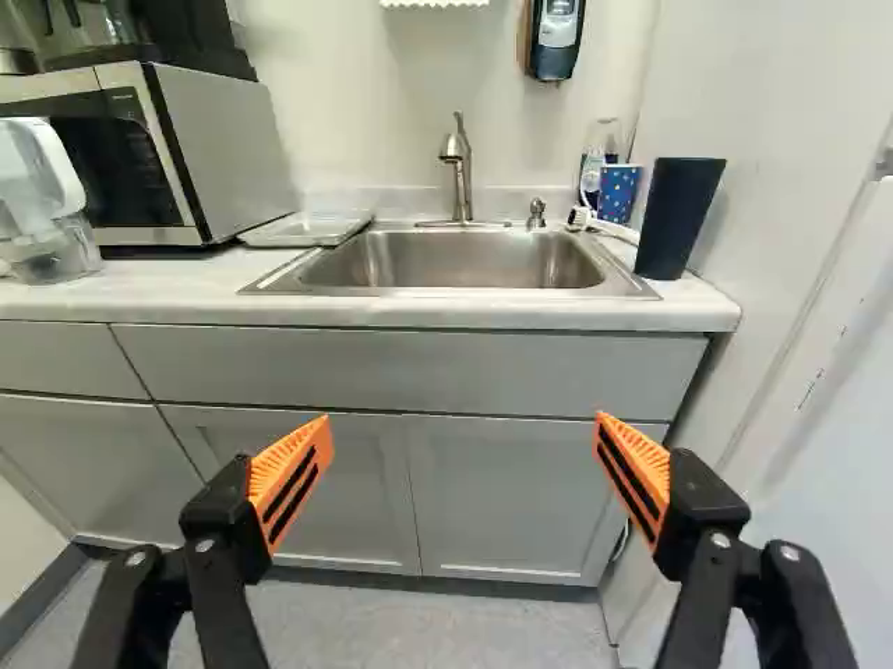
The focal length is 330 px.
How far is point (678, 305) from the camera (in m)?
0.448
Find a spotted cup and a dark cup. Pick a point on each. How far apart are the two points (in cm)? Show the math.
Spotted cup: at (617, 191), depth ≈ 76.2 cm
Dark cup: at (680, 209), depth ≈ 46.7 cm
Gap in the image plane ≈ 17.3 cm
Depth gap = 76.2 − 46.7 = 29.5 cm
Straight-line distance = √(gap in the image plane² + depth gap²) = √(17.3² + 29.5²) = 34.2 cm
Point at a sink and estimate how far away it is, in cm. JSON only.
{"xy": [459, 259], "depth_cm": 88.5}
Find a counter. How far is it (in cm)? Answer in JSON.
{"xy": [168, 293], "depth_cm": 51.9}
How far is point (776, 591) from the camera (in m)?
0.093
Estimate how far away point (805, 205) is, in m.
0.349
